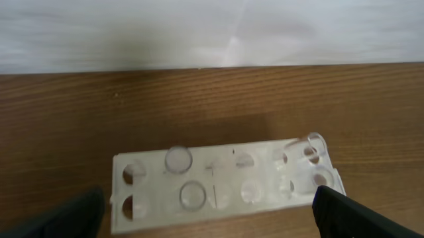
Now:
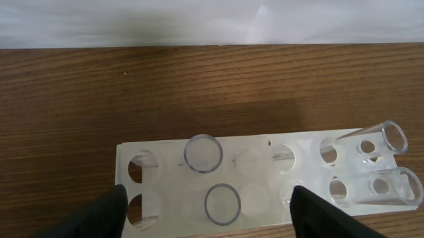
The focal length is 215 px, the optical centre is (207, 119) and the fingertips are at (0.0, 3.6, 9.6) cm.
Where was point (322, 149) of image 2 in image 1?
[274, 155]
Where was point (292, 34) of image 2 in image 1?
[261, 58]
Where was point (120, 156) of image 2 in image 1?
[116, 165]
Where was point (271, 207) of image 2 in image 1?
[234, 201]
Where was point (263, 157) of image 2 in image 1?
[228, 162]
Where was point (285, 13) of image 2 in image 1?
[253, 42]
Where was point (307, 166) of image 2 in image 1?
[263, 168]
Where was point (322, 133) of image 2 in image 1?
[274, 143]
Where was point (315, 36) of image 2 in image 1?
[280, 59]
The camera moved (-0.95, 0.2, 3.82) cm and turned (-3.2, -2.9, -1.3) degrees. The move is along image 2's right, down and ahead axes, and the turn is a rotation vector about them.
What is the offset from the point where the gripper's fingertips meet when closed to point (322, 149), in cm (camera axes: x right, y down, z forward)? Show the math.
In image 1: (274, 155)
Lens distortion: small
Corrected for the turn = (274, 155) rotated by (3.2, 2.9, 1.3) degrees = (285, 145)
Parallax in x = 285 - 322 = -37 px
Pixels from centre = 285 - 207 = 78 px
Depth = (focal length × move right - pixels from centre × move ahead) / parallax = (215 × (-0.95) - 78 × 3.82) / (-37) = (-204.25 - 297.96) / (-37) = -502.21 / (-37) = 13.6 cm
Right of the camera = (x - centre x) × depth / focal length = (322 - 207) × 13.6 / 215 = 7.3 cm
Down from the camera = (y - centre y) × depth / focal length = (149 - 119) × 13.6 / 215 = 1.9 cm
Offset = (right, down, depth) - fingertips = (7.3, 1.9, 13.6) - (0.0, 3.6, 9.6) = (7.3, -1.7, 4.0) cm
Between the fingers? no
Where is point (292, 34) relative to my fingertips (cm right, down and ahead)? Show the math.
In image 1: (261, 58)
Lens distortion: small
Corrected for the turn = (261, 58) rotated by (3.2, 2.9, 1.3) degrees = (275, 45)
Parallax in x = 275 - 292 = -17 px
Pixels from centre = 275 - 207 = 68 px
Depth = (focal length × move right - pixels from centre × move ahead) / parallax = (215 × (-0.95) - 68 × 3.82) / (-17) = (-204.25 - 259.76) / (-17) = -464.01 / (-17) = 27.3 cm
Right of the camera ≈ 10.9 cm
Down from the camera ≈ -11.0 cm
Offset = (right, down, depth) - fingertips = (10.9, -11.0, 27.3) - (0.0, 3.6, 9.6) = (10.9, -14.6, 17.7) cm
Between the fingers? no
